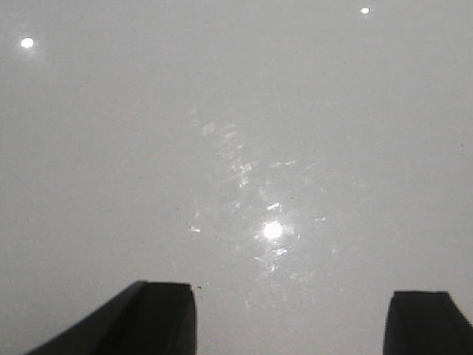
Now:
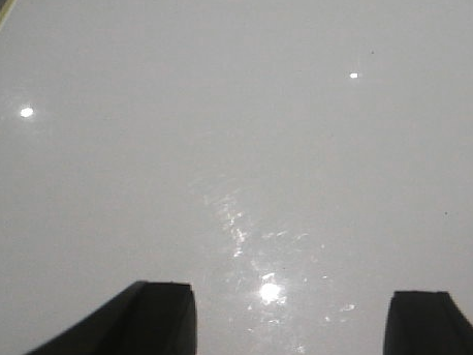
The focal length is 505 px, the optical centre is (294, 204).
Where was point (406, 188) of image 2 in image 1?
[420, 118]
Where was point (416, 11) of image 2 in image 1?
out of view
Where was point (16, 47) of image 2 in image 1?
out of view
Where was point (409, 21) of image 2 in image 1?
out of view
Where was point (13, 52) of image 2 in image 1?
out of view
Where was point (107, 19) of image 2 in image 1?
out of view
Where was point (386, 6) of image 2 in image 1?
out of view
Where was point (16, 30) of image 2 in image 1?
out of view
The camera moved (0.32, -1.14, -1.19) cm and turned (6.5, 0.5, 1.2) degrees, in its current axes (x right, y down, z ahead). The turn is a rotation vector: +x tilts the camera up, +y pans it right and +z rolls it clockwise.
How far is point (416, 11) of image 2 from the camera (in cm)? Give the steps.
Match in image 1: out of view, so can't triangulate
Depth by eye ≈ 63.7 cm
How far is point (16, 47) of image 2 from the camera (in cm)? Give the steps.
Match in image 1: out of view, so can't triangulate
Depth by eye ≈ 64.1 cm
